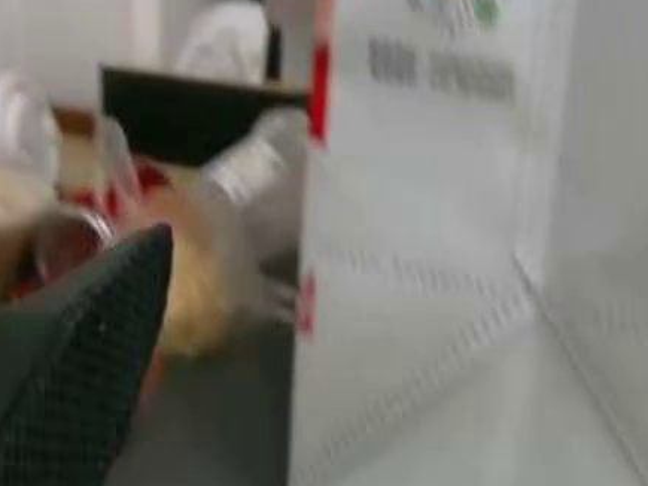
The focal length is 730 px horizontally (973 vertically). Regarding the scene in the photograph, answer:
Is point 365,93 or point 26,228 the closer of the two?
point 365,93

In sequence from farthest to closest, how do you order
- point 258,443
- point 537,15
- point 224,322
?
1. point 224,322
2. point 258,443
3. point 537,15

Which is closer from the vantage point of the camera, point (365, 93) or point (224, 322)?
point (365, 93)

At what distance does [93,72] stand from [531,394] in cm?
75.5

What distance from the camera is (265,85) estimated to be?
31.04 inches

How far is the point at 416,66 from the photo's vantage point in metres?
0.26

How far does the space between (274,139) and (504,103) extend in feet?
1.08

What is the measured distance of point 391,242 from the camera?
27.2cm

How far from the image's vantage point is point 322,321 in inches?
11.35

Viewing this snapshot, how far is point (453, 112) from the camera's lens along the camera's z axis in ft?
0.84

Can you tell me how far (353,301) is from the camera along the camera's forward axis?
0.924 feet

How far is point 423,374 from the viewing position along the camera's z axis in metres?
0.28

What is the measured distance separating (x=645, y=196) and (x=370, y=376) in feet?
0.38

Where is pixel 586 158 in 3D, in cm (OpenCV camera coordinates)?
(9.0, -2.2, 24.0)

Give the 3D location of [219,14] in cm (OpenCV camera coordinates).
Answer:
(-11.4, -19.3, 82.6)

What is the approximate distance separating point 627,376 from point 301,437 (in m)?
0.13

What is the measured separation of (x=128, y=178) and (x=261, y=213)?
3.53 inches

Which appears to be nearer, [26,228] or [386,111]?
[386,111]

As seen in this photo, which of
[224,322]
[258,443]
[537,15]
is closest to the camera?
[537,15]

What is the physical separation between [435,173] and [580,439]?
8.9 cm

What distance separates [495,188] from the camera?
25.5 centimetres

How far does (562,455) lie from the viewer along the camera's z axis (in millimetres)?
257

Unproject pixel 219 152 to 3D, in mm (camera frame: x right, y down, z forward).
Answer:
(-109, -73, 796)
